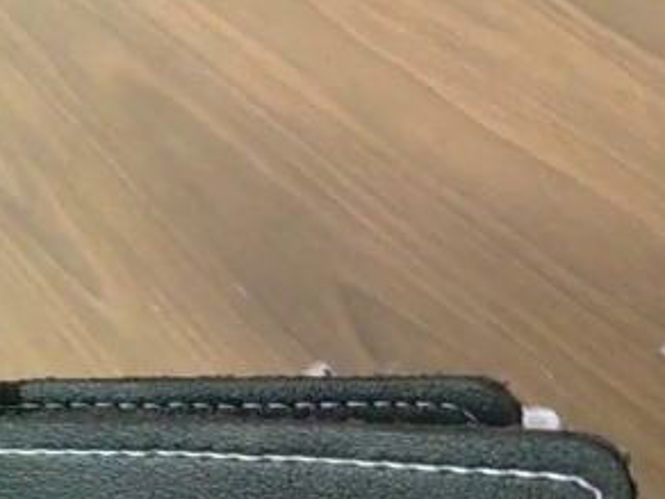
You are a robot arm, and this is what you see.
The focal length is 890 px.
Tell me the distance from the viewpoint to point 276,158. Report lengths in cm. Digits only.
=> 36.0
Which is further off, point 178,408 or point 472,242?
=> point 472,242
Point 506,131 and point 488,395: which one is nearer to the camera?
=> point 488,395
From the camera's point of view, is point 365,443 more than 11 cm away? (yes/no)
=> no
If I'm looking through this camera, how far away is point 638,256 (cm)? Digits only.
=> 26.8
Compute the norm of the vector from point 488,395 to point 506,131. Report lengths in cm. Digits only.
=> 23.8
